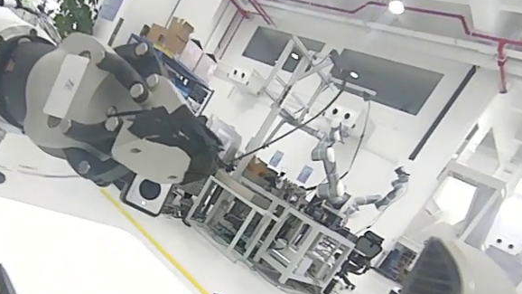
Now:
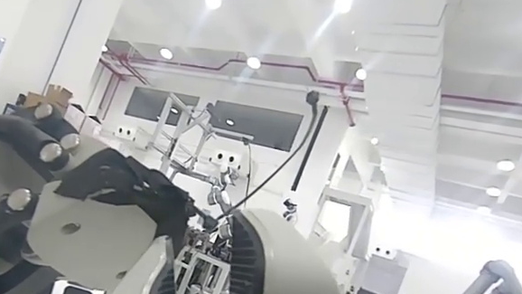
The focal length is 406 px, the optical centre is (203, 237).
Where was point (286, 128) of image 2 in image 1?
[419, 88]
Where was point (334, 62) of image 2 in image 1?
[498, 13]
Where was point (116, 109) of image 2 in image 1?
[235, 48]
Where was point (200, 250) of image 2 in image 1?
[293, 205]
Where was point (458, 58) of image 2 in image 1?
out of view
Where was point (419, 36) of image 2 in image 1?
out of view
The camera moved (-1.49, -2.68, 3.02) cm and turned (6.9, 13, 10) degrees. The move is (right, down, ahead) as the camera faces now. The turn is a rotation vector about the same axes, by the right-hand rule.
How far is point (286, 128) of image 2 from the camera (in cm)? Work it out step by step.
Same point in image 1: (419, 88)
Lens distortion: small
With the camera's turn undone = (419, 88) rotated by (-6.9, -13, -10) degrees = (286, 127)
Parallax in y = 127 - 128 = -1 px, too small to triangulate
Depth: about 761.6 cm
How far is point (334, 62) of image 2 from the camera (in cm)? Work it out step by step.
Same point in image 1: (498, 13)
Lens distortion: small
With the camera's turn undone = (498, 13) rotated by (-6.9, -13, -10) degrees = (333, 61)
Parallax in x = 333 - 334 = -1 px, too small to triangulate
Depth: about 733.3 cm
